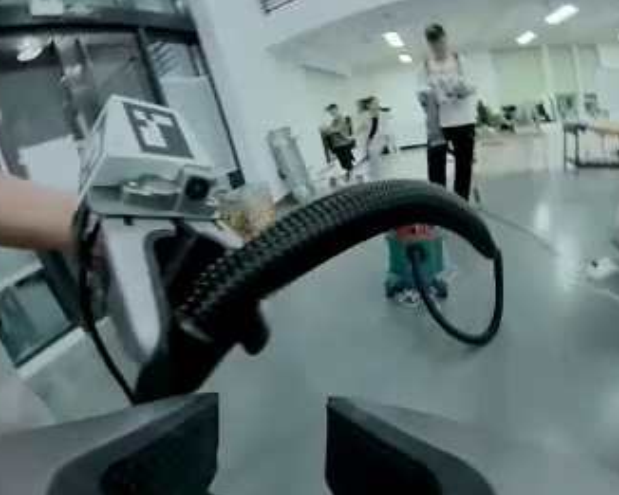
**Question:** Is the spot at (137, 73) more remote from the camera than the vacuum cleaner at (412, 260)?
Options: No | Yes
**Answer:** Yes

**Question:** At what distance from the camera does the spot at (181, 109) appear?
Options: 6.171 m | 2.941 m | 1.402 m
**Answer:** 2.941 m

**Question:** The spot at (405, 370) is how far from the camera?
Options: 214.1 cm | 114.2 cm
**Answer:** 114.2 cm

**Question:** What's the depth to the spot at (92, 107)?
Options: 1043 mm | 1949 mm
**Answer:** 1949 mm

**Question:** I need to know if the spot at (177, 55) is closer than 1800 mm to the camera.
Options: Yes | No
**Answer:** No

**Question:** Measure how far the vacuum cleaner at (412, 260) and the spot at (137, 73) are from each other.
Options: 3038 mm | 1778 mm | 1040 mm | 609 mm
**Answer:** 3038 mm

